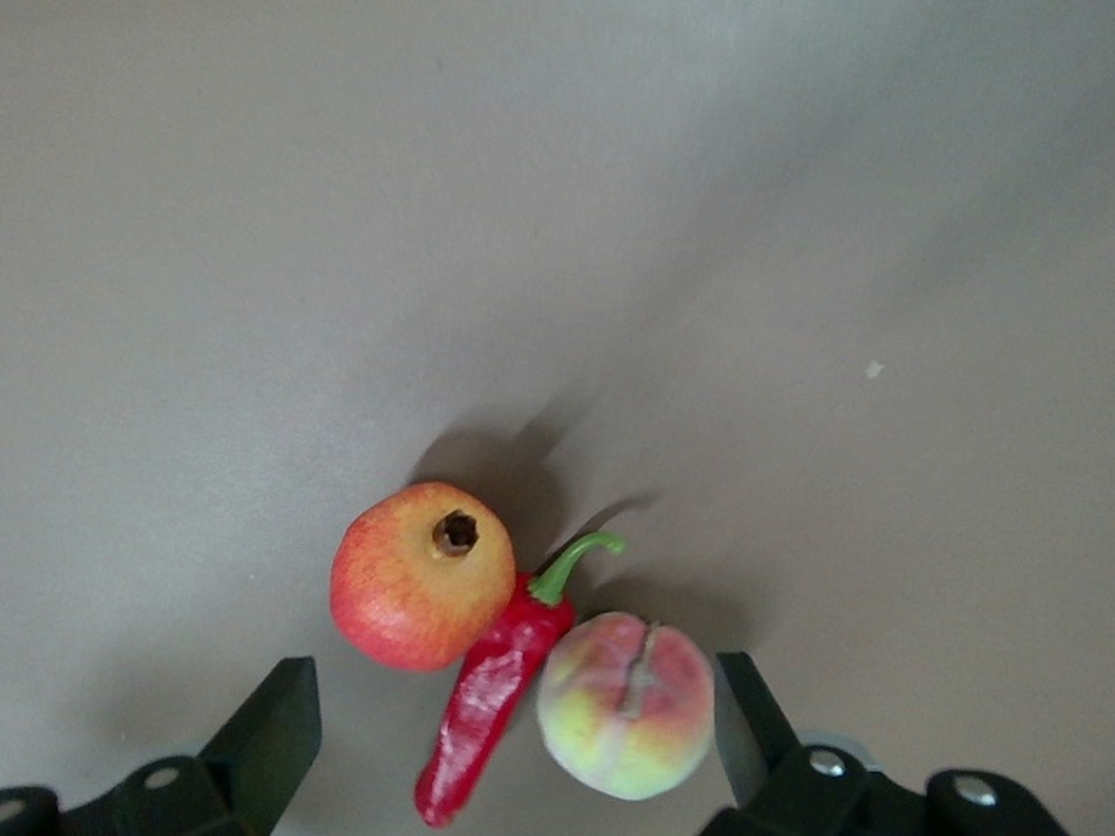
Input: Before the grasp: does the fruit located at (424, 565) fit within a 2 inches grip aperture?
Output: No.
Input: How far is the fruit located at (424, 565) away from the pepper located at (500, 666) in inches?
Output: 3.4 inches.
